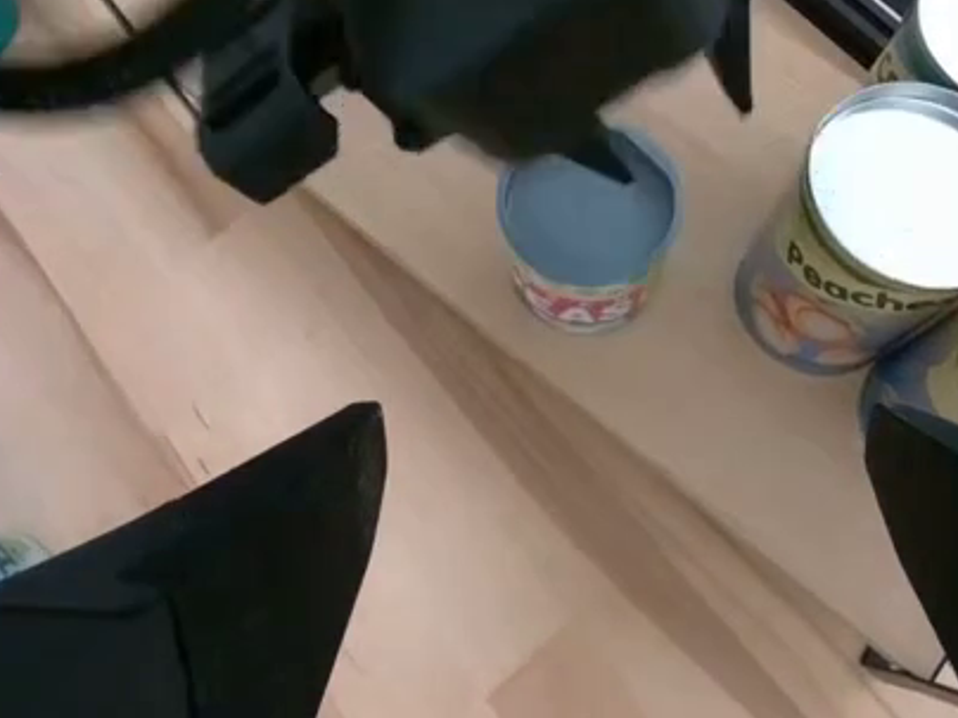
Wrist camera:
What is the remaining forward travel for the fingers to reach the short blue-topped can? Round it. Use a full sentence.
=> Counting only the direction the gripper points, the short blue-topped can is ahead of the jaw tips by 0.16 metres.
